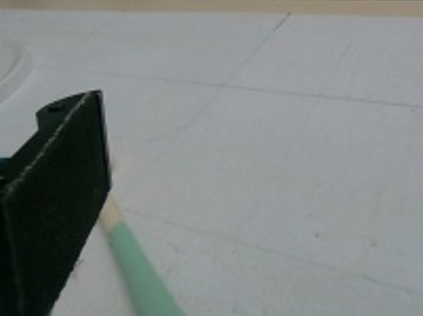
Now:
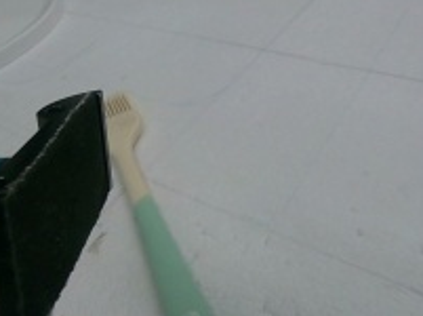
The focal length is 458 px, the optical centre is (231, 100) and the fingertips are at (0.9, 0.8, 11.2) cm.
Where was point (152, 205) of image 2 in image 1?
[126, 231]
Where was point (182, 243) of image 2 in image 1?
[155, 261]
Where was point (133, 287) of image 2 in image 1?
[112, 304]
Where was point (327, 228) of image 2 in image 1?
[287, 234]
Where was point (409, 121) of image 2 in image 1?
[357, 136]
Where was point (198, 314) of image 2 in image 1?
out of view
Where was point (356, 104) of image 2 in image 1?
[309, 125]
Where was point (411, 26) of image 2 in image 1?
[355, 55]
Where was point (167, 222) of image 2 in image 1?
[141, 244]
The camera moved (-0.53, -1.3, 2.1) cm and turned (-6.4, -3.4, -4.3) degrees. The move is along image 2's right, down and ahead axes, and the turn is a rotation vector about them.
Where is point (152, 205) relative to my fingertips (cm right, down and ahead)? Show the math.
In image 1: (126, 231)
Lens distortion: small
Without the rotation = (126, 231) rotated by (6.4, 3.4, 4.3) degrees = (149, 169)
Parallax in y = 169 − 205 = -36 px
Pixels from centre = 169 − 100 = 69 px
Depth = (focal length × move down − pixels from centre × move ahead) ÷ parallax = (458 × (-1.3) − 69 × 2.1) ÷ (-36) = (-595.4 − 144.9) ÷ (-36) = -740.3 ÷ (-36) = 20.6 cm
Right of the camera = (x − centre x) × depth ÷ focal length = (152 − 231) × 20.6 ÷ 458 = -3.6 cm
Down from the camera = (y − centre y) × depth ÷ focal length = (205 − 100) × 20.6 ÷ 458 = 4.7 cm
From the fingertips = (right, down, depth) − fingertips = (-3.6, 4.7, 20.6) − (0.9, 0.8, 11.2) = (-4.5, 3.9, 9.4) cm
If I closed now, would that point be between the fingertips? no
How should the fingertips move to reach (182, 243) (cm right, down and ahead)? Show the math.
In image 1: (155, 261)
Lens distortion: small
Without the rotation = (155, 261) rotated by (6.4, 3.4, 4.3) degrees = (175, 200)
Parallax in y = 200 − 243 = -43 px
Pixels from centre = 200 − 100 = 100 px
Depth = (focal length × move down − pixels from centre × move ahead) ÷ parallax = (458 × (-1.3) − 100 × 2.1) ÷ (-43) = (-595.4 − 210) ÷ (-43) = -805.4 ÷ (-43) = 18.7 cm
Right of the camera = (x − centre x) × depth ÷ focal length = (182 − 231) × 18.7 ÷ 458 = -2.0 cm
Down from the camera = (y − centre y) × depth ÷ focal length = (243 − 100) × 18.7 ÷ 458 = 5.8 cm
From the fingertips = (right, down, depth) − fingertips = (-2.0, 5.8, 18.7) − (0.9, 0.8, 11.2) = (-2.9, 5.0, 7.5) cm
If I closed now, would that point be between the fingertips? no
